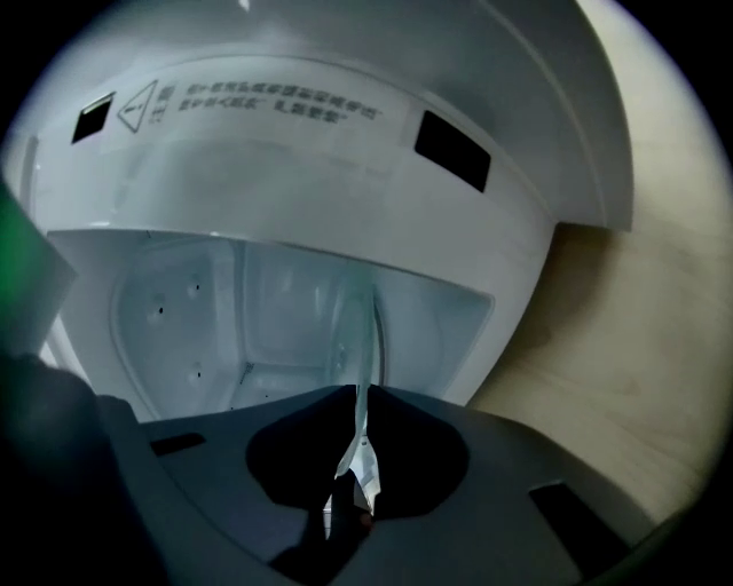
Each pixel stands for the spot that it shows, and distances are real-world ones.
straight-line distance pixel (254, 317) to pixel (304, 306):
9.2 centimetres
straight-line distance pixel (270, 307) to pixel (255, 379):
15.3 centimetres
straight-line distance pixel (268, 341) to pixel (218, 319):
9.6 centimetres
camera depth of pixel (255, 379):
28.3 centimetres
